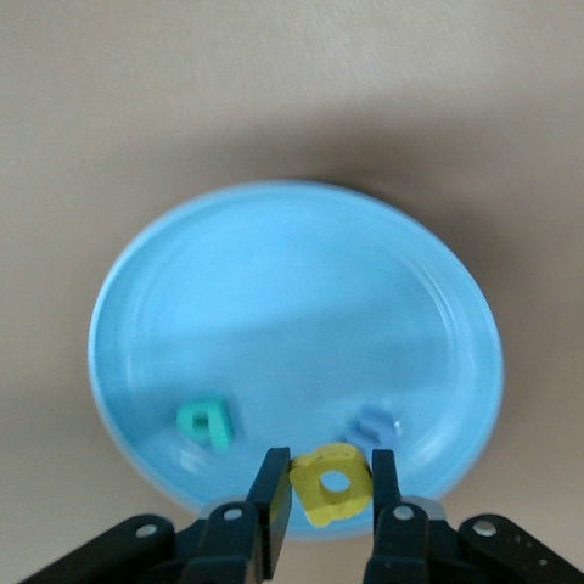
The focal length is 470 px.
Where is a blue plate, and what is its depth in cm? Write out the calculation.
Location: (293, 305)
Edges: (88, 356), (496, 331)
Size in the image = sqrt((496 - 88)^2 + (356 - 331)^2) = 409 px
True size: about 18.7 cm
Depth = focal length * true size / size in the image = 470 * 18.7 / 409 = 21.5 cm
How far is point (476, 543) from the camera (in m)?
0.103
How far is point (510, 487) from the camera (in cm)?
27.8
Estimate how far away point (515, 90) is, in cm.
19.4
